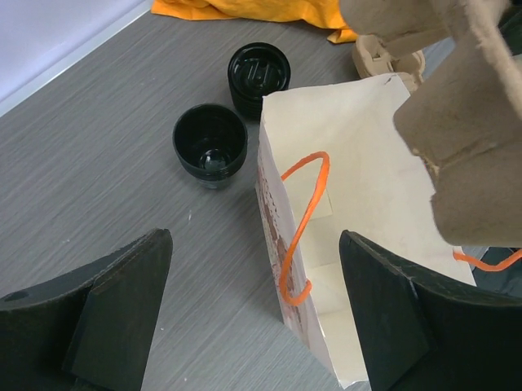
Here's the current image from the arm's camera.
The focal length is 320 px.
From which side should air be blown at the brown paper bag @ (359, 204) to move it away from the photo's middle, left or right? left
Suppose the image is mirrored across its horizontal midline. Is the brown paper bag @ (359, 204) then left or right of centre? right
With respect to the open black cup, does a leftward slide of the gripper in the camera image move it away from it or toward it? toward it
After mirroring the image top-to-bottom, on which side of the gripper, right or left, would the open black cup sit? left
